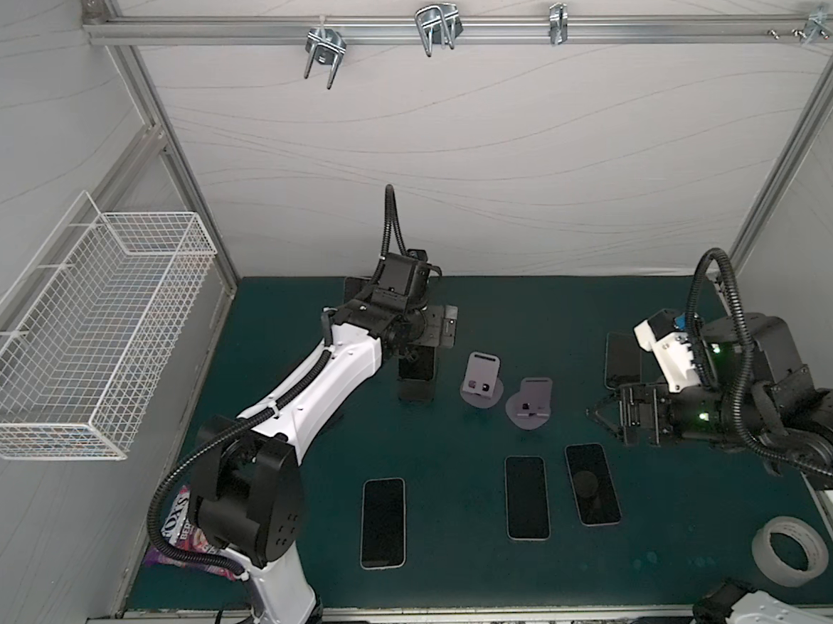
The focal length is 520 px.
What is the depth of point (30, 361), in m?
0.643
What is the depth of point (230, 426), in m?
0.479
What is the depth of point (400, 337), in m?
0.660
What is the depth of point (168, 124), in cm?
95.6
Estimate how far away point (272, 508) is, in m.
0.462
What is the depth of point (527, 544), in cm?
85.0
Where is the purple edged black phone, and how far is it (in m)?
(593, 476), 0.950 m
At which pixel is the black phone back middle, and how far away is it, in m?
(414, 367), 1.009 m
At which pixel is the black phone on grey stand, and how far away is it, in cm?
(526, 478), 93.5 cm
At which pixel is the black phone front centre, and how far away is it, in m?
(383, 547), 0.846 m
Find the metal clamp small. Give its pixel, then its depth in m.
(559, 29), 0.799 m
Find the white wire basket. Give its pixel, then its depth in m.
(71, 364), 0.695 m
